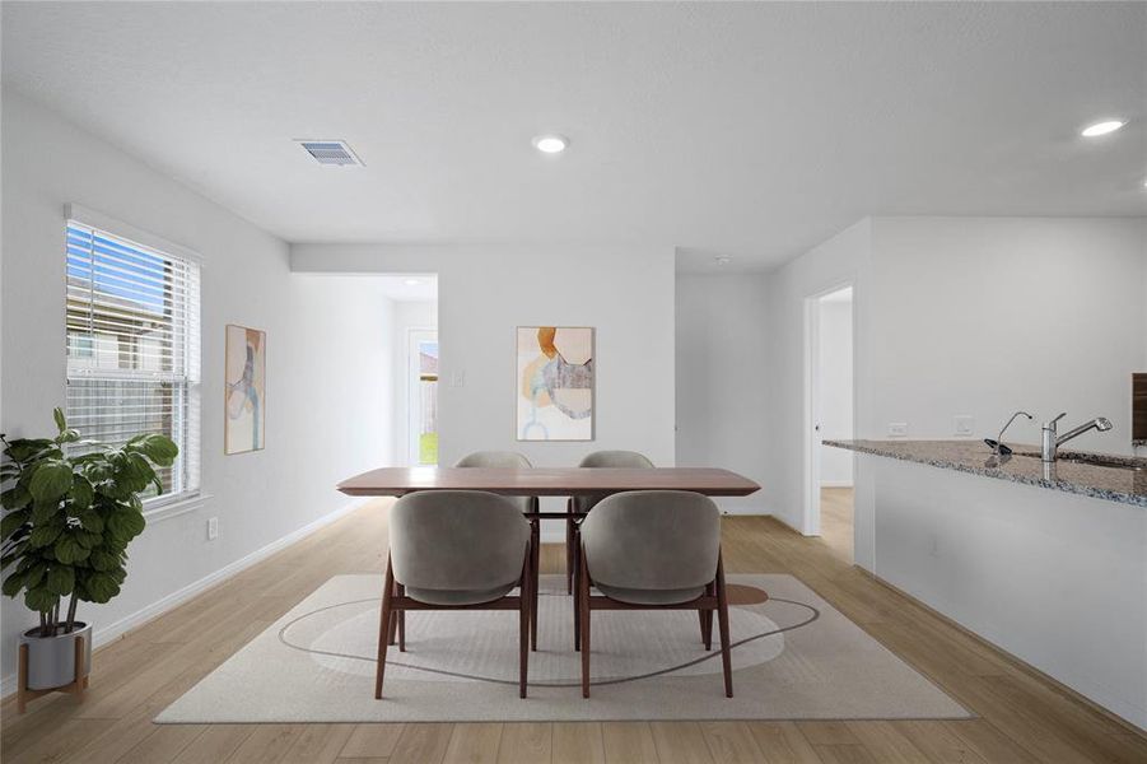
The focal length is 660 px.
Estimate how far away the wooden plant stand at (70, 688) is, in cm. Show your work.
Edge pixels: (24, 642), (24, 712)
True span ≈ 27.5 cm
Span in the image = 712 − 642 = 70 px
Distance from the camera = focal length × true span / span in the image = 660 × 27.5 / 70 = 259.3 cm
